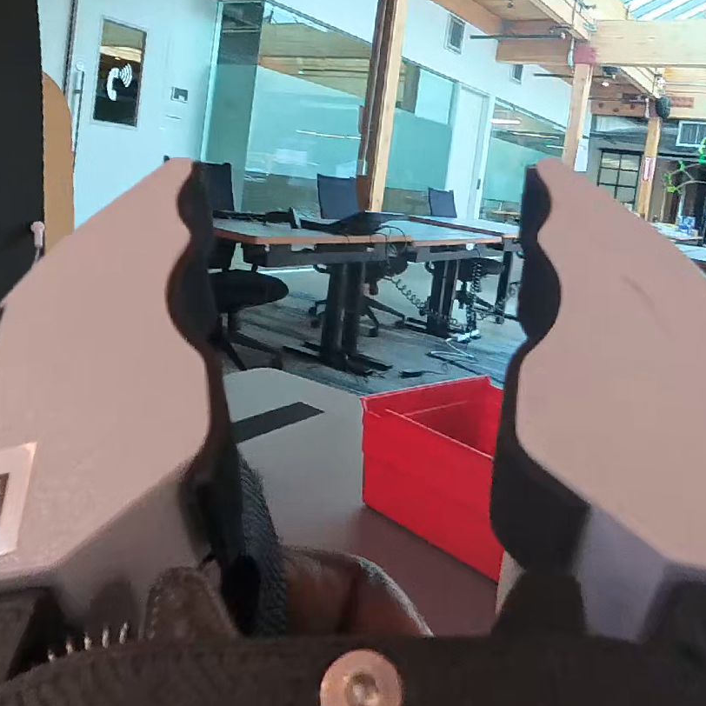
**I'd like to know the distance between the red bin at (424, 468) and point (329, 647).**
59.2 centimetres

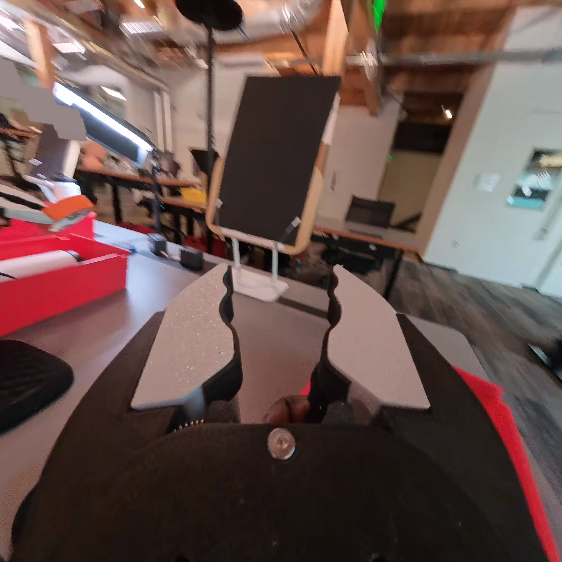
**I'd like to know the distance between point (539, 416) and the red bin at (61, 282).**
230.1 centimetres

